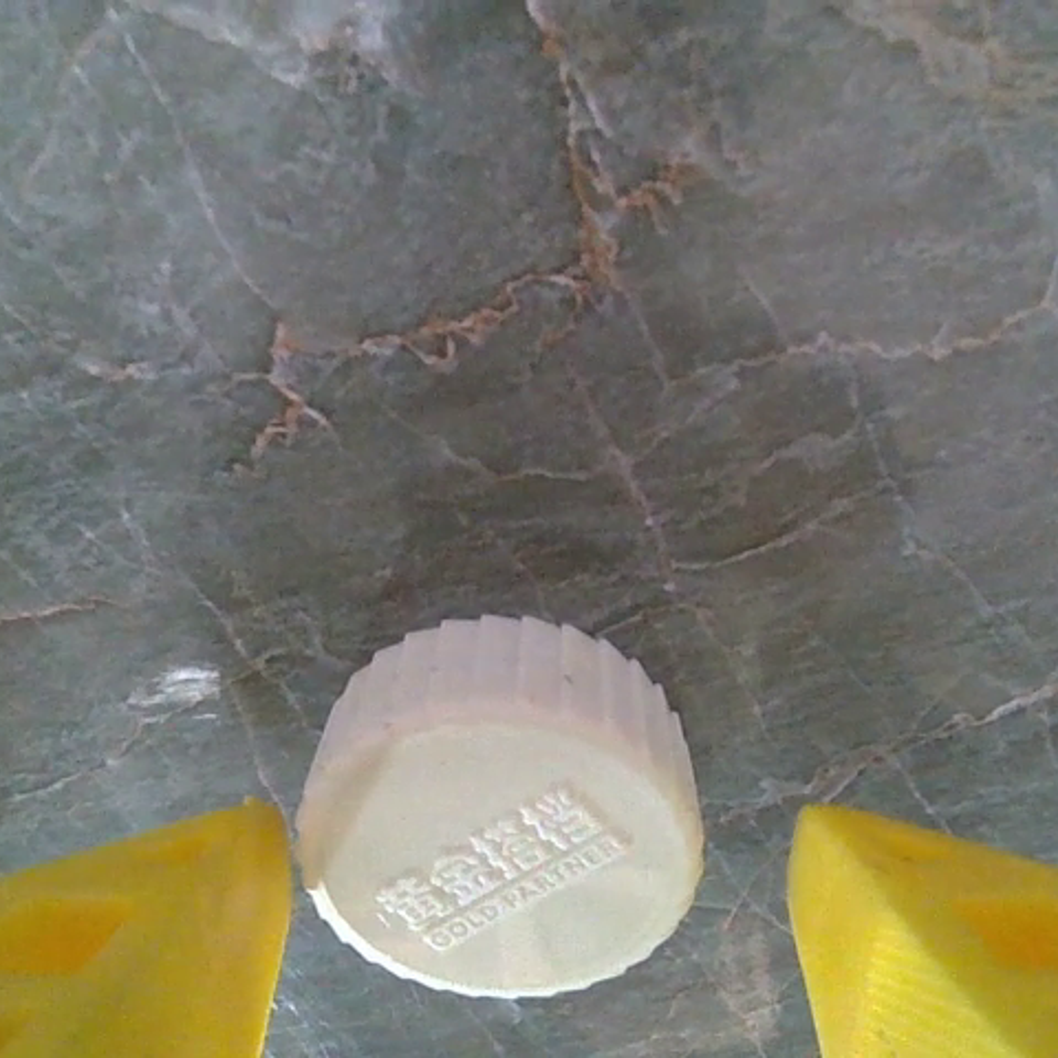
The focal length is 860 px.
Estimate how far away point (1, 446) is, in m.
0.08
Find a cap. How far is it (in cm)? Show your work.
Position in the image: (501, 814)
Edge pixels: (300, 806), (697, 806)
Apparent size = 697 - 300 = 397 px
Actual size ~ 3.9 cm
Depth = focal length * actual size / apparent size = 860 * 3.9 / 397 = 8.4 cm
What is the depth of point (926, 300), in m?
0.07
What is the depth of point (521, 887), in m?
0.09
